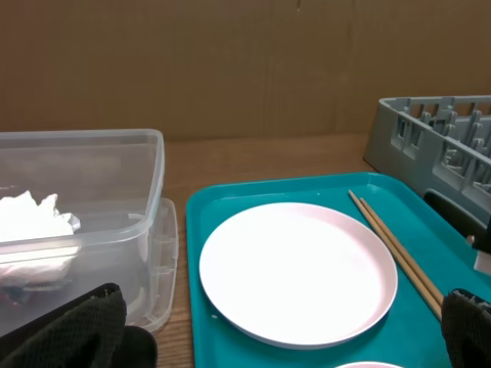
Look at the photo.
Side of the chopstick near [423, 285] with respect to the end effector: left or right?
Right, I think.
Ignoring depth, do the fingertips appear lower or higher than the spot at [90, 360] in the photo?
The fingertips are higher in the photo.
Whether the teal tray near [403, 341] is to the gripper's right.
yes
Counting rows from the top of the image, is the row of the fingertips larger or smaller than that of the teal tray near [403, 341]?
The row number is smaller for the fingertips.
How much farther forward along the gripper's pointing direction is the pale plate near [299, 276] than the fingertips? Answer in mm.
Around 181mm forward.
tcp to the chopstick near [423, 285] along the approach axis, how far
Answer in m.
Roughly 0.177m ahead of the tips.
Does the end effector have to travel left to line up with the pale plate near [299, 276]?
no
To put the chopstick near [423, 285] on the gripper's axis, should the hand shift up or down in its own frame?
The gripper should go down.
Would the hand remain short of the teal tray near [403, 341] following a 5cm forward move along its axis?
yes
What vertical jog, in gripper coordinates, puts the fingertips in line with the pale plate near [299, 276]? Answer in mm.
Go 150mm down.
